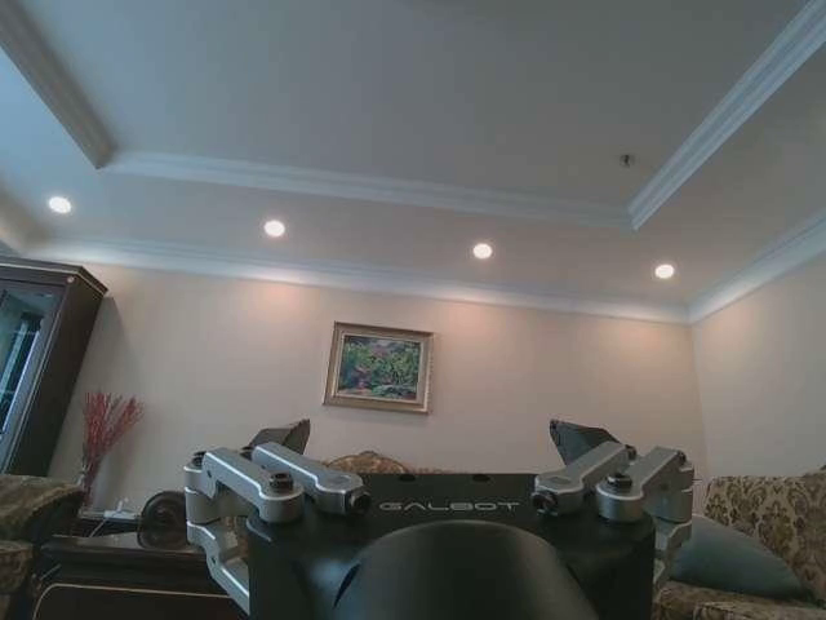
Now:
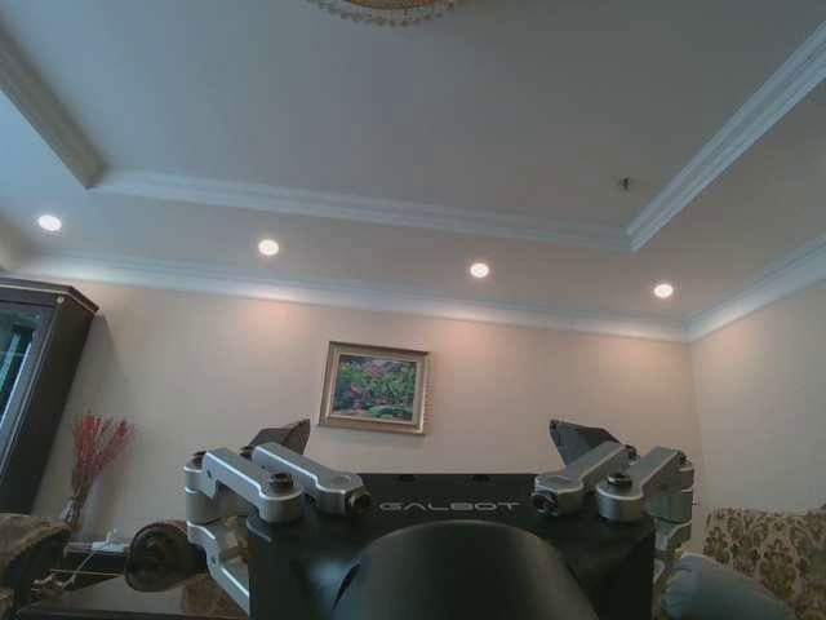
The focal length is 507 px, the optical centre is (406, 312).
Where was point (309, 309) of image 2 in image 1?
[314, 290]
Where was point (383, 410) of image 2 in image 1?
[388, 389]
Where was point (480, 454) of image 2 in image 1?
[484, 432]
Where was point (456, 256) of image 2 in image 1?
[459, 236]
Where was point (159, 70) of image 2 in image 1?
[169, 45]
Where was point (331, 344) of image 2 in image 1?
[336, 324]
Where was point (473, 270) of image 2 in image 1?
[475, 251]
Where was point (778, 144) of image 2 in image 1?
[777, 115]
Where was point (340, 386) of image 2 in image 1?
[344, 366]
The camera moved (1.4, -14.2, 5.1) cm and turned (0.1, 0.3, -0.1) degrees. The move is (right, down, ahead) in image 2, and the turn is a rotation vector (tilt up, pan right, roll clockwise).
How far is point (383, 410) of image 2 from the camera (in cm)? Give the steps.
In image 1: (388, 389)
Lens distortion: small
Corrected for the turn = (388, 389) rotated by (-0.1, -0.3, 0.1) degrees = (385, 390)
Shift in y = 390 - 410 = -20 px
Pixels from centre = 390 - 312 = 78 px
Depth = (focal length * move down - pixels from centre * move ahead) / shift = (507 * (-14.2) - 78 * 5.1) / (-20) = (-7199.4 - 397.8) / (-20) = -7597.2 / (-20) = 379.9 cm
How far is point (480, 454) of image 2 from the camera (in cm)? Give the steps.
In image 1: (484, 432)
Lens distortion: small
Corrected for the turn = (484, 432) rotated by (-0.1, -0.3, 0.1) degrees = (481, 433)
Shift in y = 433 - 454 = -21 px
Pixels from centre = 433 - 312 = 121 px
Depth = (focal length * move down - pixels from centre * move ahead) / shift = (507 * (-14.2) - 121 * 5.1) / (-21) = (-7199.4 - 617.1) / (-21) = -7816.5 / (-21) = 372.2 cm
